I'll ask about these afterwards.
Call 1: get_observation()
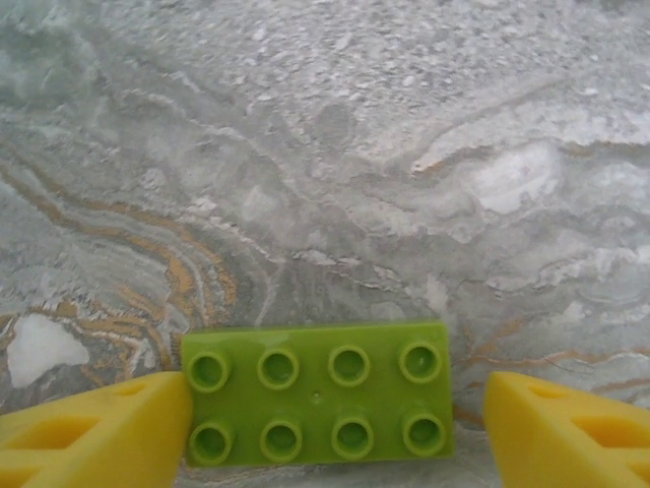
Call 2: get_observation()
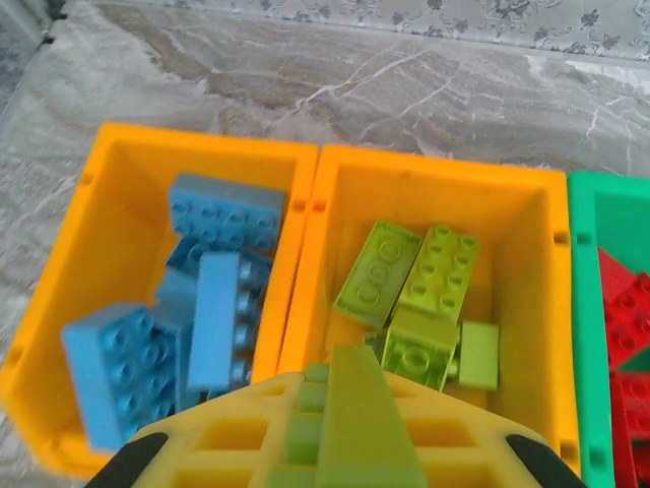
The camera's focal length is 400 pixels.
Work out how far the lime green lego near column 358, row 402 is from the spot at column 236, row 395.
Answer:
2.8cm
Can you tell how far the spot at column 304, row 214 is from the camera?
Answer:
18.9cm
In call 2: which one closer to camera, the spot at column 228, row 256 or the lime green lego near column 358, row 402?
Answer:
the lime green lego near column 358, row 402
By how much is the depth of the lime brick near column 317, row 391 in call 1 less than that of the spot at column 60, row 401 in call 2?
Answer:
10.3cm
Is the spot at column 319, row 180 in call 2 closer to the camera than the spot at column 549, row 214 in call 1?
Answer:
no
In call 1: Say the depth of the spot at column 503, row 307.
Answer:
10.3cm
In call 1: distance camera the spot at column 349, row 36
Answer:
10.7cm
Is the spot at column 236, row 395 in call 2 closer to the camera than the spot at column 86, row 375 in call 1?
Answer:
yes
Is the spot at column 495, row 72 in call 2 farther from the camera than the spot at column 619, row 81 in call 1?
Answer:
yes
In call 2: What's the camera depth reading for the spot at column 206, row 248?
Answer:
24.1cm
